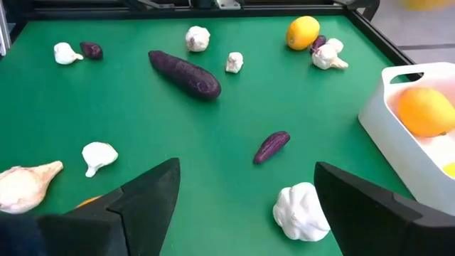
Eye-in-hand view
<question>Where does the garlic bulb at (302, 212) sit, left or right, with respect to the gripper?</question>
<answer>right</answer>
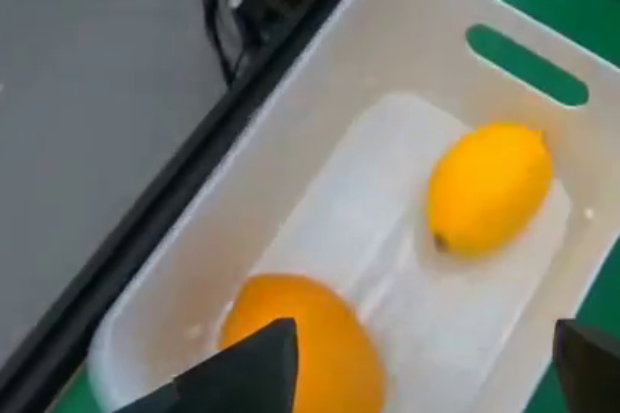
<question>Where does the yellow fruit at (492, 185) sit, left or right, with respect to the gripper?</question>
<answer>right</answer>
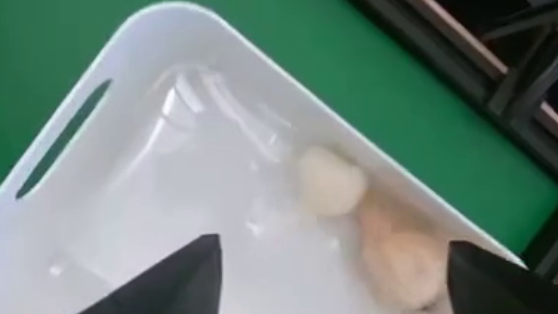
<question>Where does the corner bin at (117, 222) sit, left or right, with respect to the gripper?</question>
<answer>left</answer>
